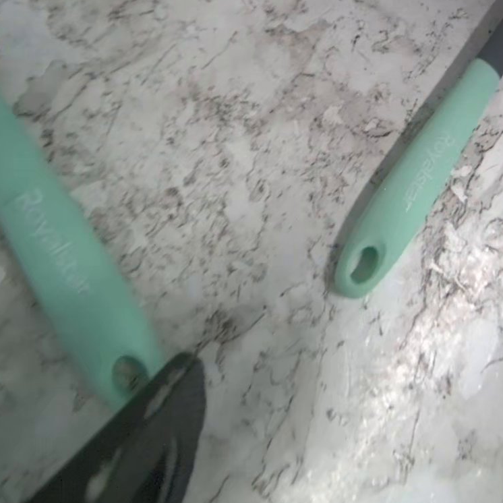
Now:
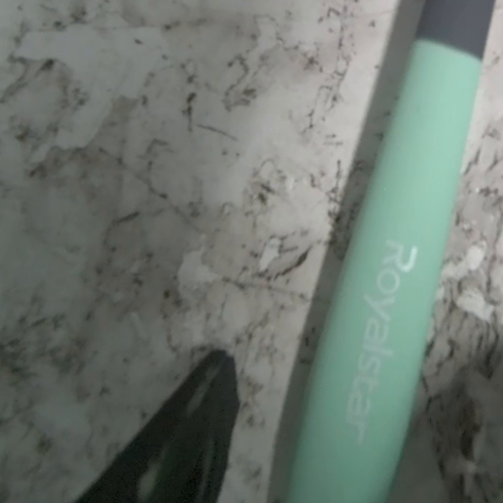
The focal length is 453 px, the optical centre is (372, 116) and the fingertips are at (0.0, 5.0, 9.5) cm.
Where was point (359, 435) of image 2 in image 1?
[407, 208]
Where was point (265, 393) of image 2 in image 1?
[348, 189]
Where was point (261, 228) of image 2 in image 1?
[371, 111]
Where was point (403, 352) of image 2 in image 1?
[436, 180]
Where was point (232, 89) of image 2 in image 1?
[378, 43]
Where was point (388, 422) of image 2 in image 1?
[422, 209]
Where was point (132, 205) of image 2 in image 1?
[312, 70]
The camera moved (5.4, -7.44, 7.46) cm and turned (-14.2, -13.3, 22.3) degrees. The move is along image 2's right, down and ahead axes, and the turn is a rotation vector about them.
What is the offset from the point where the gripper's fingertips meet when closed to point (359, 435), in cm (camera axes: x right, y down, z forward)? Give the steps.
Same point in image 1: (407, 208)
Lens distortion: small
Without the rotation = (407, 208) rotated by (14.2, 13.3, -22.3) degrees = (525, 57)
Disparity in y = 57 - 435 = -378 px
Pixels from centre = 57 - 116 = -59 px
Depth = (focal length · move down - pixels from centre · move ahead) / disparity = (453 · (-7.44) - (-59) · 7.46) / (-378) = (-3370.32 - (-440.14)) / (-378) = -2930.18 / (-378) = 7.8 cm
Right of the camera ≈ -0.2 cm
Down from the camera ≈ 5.1 cm
Offset = (right, down, depth) - fingertips = (-0.2, 5.1, 7.8) - (0.0, 5.0, 9.5) = (-0.2, 0.1, -1.7) cm
Between the fingers? yes
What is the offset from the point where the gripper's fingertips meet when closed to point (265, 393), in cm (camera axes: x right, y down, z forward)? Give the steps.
Same point in image 1: (348, 189)
Lens distortion: small
Without the rotation = (348, 189) rotated by (14.2, 13.3, -22.3) degrees = (460, 62)
Disparity in y = 62 - 393 = -331 px
Pixels from centre = 62 - 116 = -54 px
Depth = (focal length · move down - pixels from centre · move ahead) / disparity = (453 · (-7.44) - (-54) · 7.46) / (-331) = (-3370.32 - (-402.84)) / (-331) = -2967.48 / (-331) = 9.0 cm
Right of the camera ≈ -2.1 cm
Down from the camera ≈ 5.1 cm
Offset = (right, down, depth) - fingertips = (-2.1, 5.1, 9.0) - (0.0, 5.0, 9.5) = (-2.1, 0.1, -0.5) cm
Between the fingers? maybe
